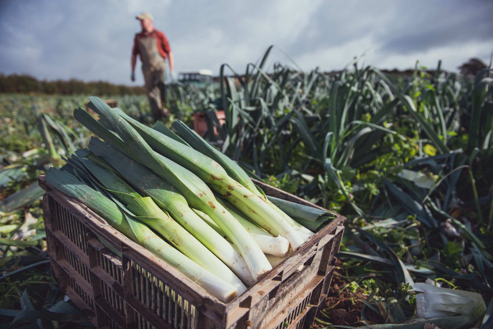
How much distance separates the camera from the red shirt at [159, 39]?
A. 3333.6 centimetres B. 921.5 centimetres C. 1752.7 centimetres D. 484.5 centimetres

D

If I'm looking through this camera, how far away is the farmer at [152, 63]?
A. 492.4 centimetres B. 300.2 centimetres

A

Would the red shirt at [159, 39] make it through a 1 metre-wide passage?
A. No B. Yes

B

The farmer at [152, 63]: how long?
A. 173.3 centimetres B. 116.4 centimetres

A

